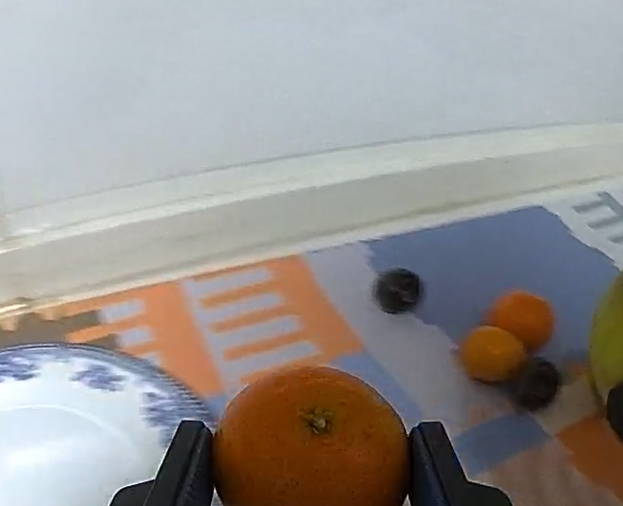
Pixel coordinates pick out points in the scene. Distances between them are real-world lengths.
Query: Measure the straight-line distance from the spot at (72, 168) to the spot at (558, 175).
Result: roughly 44.1cm
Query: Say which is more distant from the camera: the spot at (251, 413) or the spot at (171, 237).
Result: Probably the spot at (171, 237).
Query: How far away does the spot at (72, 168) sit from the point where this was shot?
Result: The camera is 35.2cm from the spot at (72, 168).
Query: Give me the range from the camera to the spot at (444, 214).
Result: That's 47.9cm.
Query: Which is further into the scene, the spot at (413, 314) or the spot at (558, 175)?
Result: The spot at (558, 175) sits farther back.
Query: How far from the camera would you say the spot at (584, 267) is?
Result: Estimated at 42.4cm.
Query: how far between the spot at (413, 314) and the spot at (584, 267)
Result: About 16.3cm.
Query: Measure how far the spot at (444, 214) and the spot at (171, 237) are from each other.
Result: My estimate is 22.5cm.
